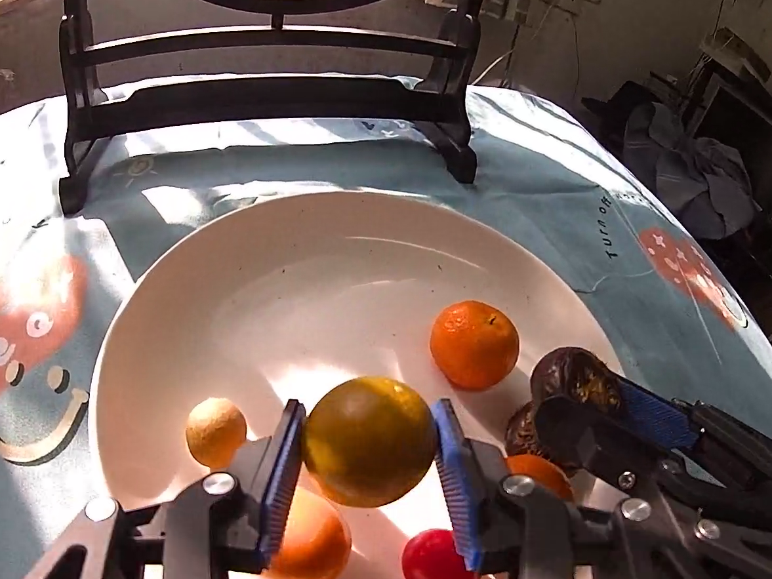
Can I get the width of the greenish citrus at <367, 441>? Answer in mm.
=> Roughly 38 mm.
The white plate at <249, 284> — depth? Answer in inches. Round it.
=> Depth: 8 in.
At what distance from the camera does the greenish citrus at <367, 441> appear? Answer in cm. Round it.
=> I'd estimate 10 cm.
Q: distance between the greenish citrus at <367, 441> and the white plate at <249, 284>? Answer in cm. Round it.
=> Approximately 14 cm.
